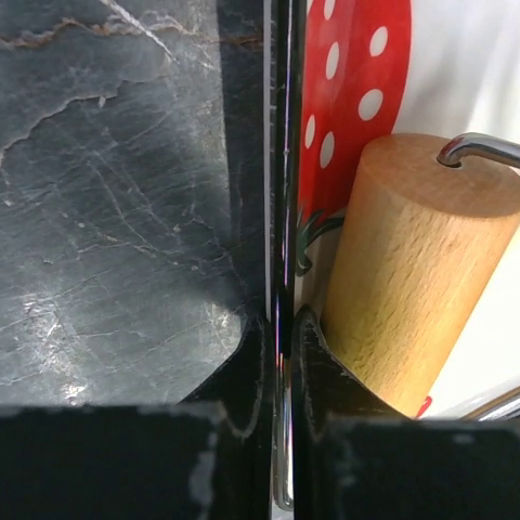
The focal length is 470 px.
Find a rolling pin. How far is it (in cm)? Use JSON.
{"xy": [431, 219], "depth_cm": 10.1}
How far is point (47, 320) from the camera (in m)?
0.12
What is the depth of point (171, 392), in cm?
15.8
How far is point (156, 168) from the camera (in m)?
0.10
